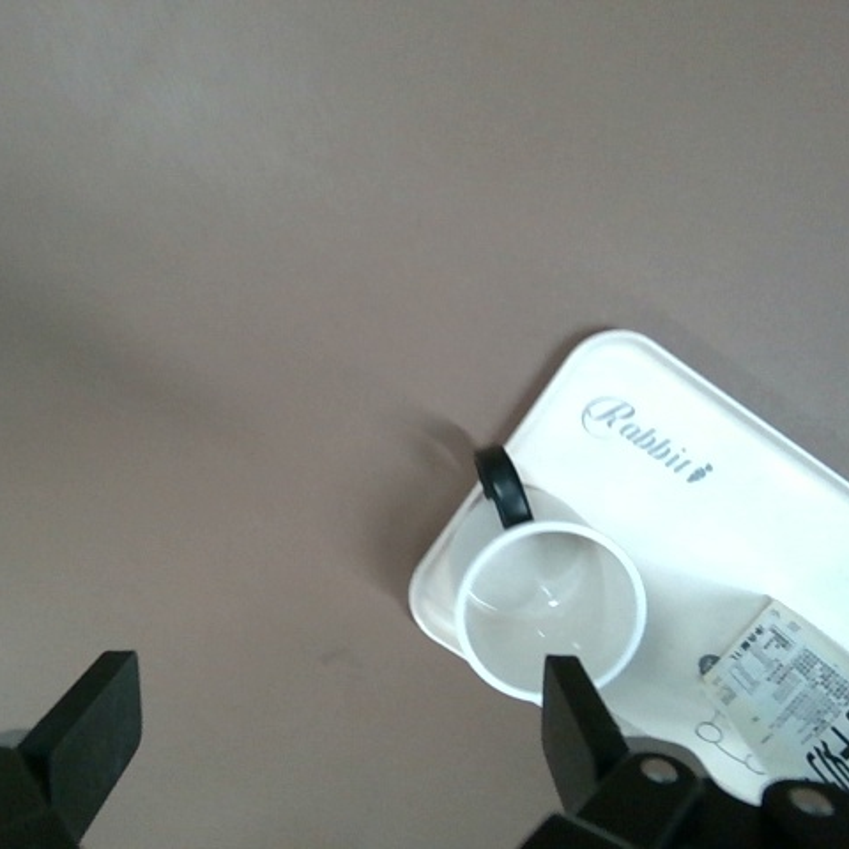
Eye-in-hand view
**Question:** Passing an item from the spot of the cup seen at (550, 605) to the spot of the milk seen at (841, 706), which image direction does it move: right or left?
**Answer:** right

**Question:** To shift the view from the milk seen at (841, 706) toward the cup seen at (550, 605), should the camera pan left or right?
**Answer:** left

